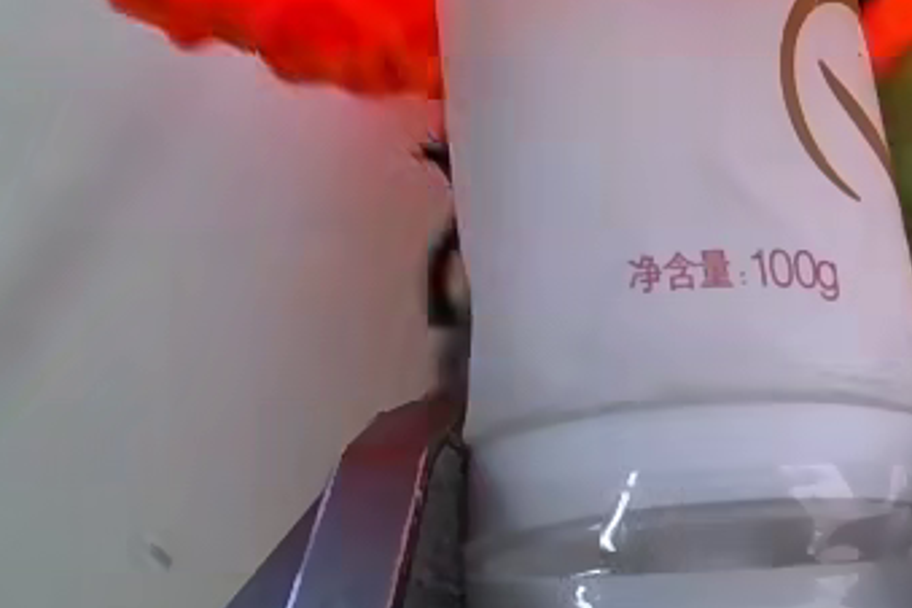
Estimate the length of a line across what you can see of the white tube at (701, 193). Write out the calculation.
Real size ≈ 3.8 cm
Edge pixels: (456, 208), (891, 183)
Size in pixels = √((891 - 456)² + (208 - 183)²) = 436 px
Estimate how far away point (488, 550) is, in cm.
7.8
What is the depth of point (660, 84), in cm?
8.5
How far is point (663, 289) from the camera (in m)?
0.080
